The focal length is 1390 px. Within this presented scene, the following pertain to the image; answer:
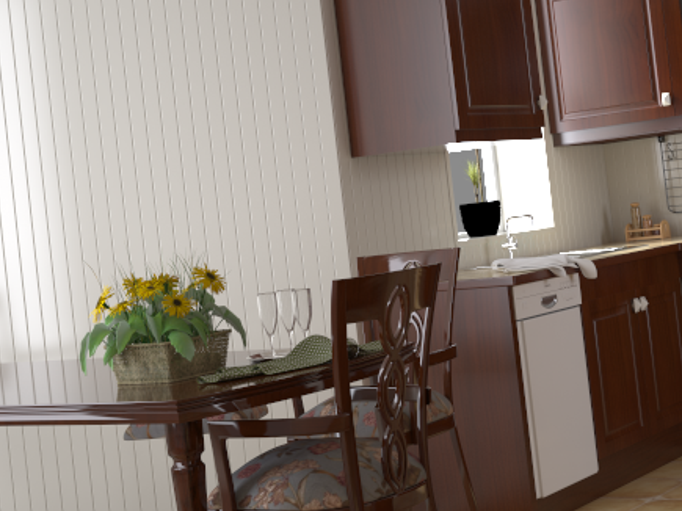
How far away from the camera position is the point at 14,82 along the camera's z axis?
4.81 meters

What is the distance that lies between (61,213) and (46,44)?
0.58m

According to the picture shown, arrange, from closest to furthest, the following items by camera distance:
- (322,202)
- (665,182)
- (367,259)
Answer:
(367,259), (322,202), (665,182)

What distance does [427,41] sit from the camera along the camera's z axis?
4.50 meters

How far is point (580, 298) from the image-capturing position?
4.72 metres

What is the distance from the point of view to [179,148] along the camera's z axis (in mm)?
4752

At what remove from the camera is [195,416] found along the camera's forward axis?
2.60 metres

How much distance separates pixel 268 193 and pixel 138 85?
0.57 meters

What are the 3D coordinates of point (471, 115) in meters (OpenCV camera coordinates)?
(0.43, -0.46, 4.52)

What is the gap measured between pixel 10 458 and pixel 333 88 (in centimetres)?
165

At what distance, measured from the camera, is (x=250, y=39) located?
471cm

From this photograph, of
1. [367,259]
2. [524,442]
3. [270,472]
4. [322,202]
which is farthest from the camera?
[322,202]

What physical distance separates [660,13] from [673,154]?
2.50ft

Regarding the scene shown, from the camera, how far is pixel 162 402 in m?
2.61

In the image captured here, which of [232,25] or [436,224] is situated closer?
[232,25]

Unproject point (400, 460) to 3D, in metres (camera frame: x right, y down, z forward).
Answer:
(0.12, 0.40, 2.76)

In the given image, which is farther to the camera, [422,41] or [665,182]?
[665,182]

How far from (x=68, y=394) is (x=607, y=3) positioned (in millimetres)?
3347

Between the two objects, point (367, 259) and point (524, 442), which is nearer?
point (367, 259)

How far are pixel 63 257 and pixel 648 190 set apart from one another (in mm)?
2599

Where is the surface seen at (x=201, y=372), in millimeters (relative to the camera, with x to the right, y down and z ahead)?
(-289, 243, 2978)

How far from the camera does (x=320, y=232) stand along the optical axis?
470cm

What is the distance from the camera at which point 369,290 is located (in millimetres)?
2634
